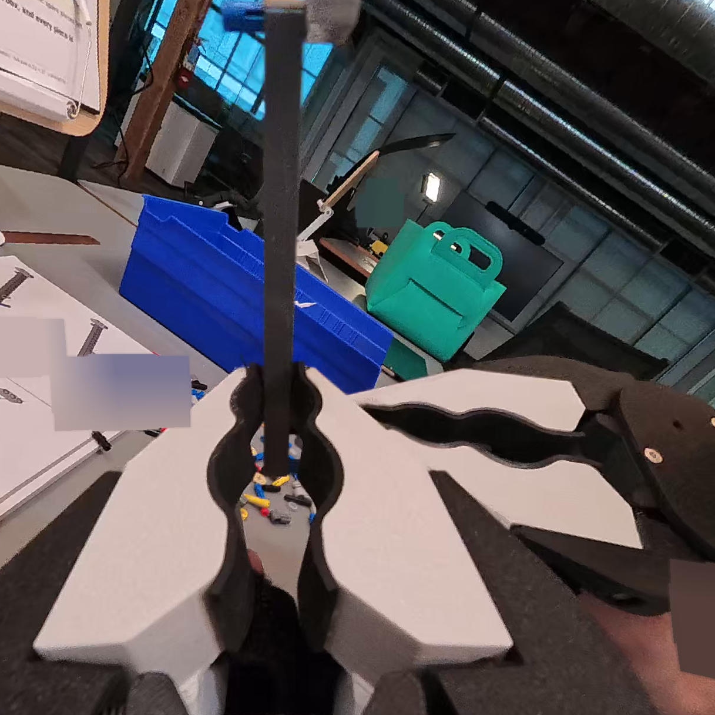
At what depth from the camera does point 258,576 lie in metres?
0.247

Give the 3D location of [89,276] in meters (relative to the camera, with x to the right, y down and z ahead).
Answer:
(-0.280, -0.080, 0.472)

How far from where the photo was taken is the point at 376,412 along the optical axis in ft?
0.498

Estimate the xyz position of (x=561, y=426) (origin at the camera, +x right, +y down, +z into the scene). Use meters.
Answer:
(0.066, 0.026, 0.169)

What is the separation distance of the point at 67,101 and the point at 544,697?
1.557ft

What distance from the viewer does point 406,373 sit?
98.4 cm

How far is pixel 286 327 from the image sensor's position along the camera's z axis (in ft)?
0.414

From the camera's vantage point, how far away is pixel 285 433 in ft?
0.447

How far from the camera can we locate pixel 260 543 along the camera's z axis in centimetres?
29.1

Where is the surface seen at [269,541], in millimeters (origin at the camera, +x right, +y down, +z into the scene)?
(-60, 127, 298)

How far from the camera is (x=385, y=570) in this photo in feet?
0.237

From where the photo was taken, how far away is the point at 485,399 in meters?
0.166

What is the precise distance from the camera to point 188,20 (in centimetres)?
394.4
